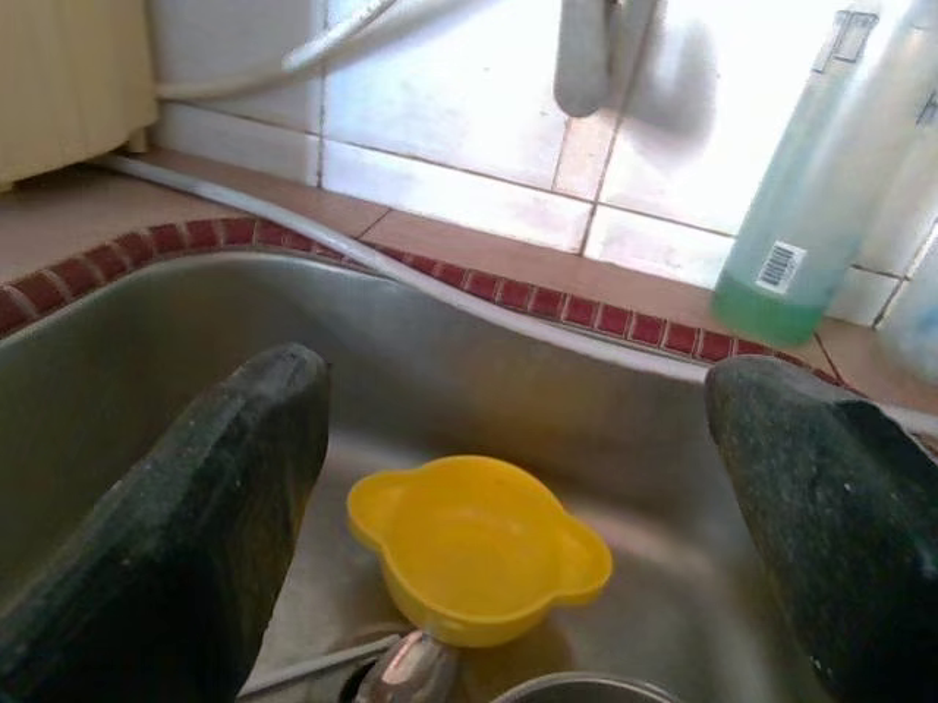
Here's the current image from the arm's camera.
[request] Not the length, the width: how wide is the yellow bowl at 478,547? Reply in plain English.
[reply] From the image, the width of the yellow bowl at 478,547 is estimated at 10.9 centimetres.
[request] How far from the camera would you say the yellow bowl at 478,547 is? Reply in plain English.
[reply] The yellow bowl at 478,547 appears at a camera distance of 32.9 centimetres.
